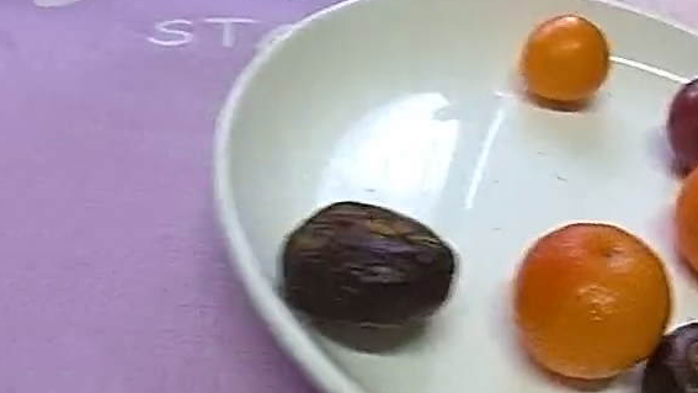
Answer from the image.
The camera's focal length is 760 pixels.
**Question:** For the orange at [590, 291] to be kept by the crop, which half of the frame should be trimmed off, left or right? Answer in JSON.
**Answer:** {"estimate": "left"}

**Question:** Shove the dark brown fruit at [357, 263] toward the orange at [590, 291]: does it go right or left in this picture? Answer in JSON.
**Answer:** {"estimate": "right"}

